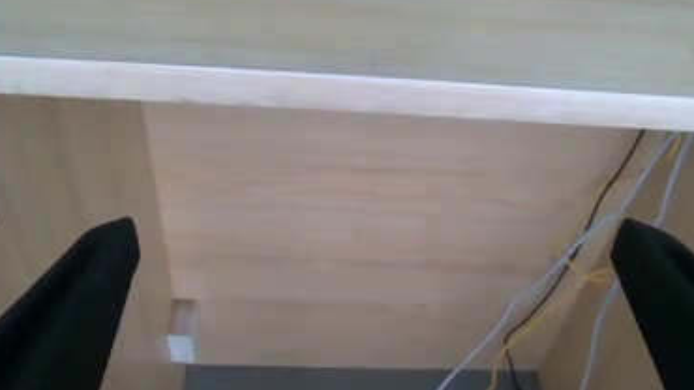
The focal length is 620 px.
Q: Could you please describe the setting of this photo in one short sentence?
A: It shows the space beneath a light wooden surface, with wooden panels at the back and sides.
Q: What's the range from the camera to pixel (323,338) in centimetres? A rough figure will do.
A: approximately 122 cm
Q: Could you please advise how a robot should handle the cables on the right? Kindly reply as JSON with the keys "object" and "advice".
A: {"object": "cables", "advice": "Grip gently and avoid pulling hard or snagging them."}
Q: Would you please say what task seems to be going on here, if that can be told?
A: Unclear; the gripper is open and holding nothing
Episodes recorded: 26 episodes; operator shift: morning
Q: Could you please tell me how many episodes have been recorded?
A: 26 episodes
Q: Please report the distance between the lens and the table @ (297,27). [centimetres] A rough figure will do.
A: approximately 33 cm
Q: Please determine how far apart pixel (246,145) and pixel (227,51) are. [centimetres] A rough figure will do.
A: approximately 62 cm
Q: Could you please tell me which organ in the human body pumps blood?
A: The heart
